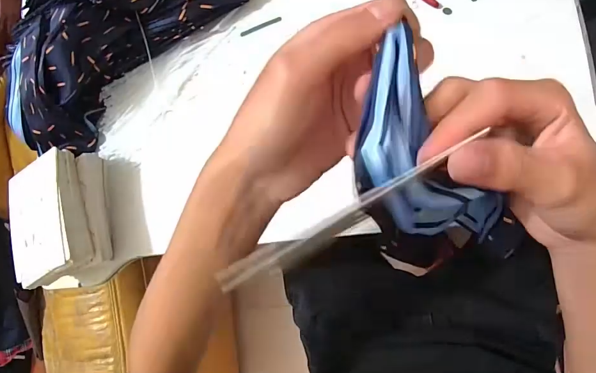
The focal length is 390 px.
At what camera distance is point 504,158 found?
0.145 metres

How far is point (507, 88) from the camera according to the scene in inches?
5.96

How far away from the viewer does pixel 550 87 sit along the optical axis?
15.7 cm

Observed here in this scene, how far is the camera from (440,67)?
36.8cm

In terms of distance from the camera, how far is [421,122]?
0.536 feet

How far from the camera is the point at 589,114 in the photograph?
0.313 m

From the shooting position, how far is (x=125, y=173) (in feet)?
1.483

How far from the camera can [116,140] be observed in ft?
1.515
